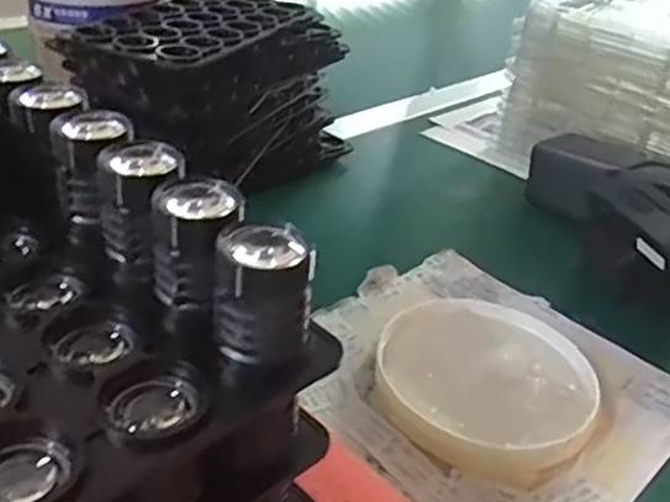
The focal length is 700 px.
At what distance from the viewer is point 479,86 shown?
0.78 metres

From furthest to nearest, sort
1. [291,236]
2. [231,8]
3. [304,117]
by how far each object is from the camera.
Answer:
1. [304,117]
2. [231,8]
3. [291,236]

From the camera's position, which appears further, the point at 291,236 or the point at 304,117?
the point at 304,117

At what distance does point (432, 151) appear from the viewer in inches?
26.69

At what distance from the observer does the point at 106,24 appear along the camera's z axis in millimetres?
472

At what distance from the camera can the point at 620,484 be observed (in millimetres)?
345

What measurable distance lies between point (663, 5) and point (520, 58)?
0.27 metres

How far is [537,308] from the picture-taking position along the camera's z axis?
0.47 metres

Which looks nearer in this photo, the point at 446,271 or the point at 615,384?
the point at 615,384

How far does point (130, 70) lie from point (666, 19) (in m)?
0.62

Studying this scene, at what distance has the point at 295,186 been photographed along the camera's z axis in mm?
644

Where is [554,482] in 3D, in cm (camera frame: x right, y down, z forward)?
(10.8, 11.4, 34.1)

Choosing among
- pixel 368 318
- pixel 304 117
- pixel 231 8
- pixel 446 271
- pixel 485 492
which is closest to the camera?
pixel 485 492

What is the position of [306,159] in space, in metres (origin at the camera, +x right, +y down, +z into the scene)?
(-0.025, -0.080, 0.616)

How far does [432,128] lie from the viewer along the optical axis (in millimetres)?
722

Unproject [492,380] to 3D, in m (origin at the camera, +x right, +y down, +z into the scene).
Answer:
(0.087, 0.072, 0.386)

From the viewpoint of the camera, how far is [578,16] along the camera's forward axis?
1.908 feet

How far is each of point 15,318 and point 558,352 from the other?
312 mm

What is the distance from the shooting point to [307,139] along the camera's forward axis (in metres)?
0.61

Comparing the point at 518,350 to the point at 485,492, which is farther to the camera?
the point at 518,350

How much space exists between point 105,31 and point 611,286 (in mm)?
377

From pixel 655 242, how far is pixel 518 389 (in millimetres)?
142

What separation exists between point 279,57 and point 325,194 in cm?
15.4
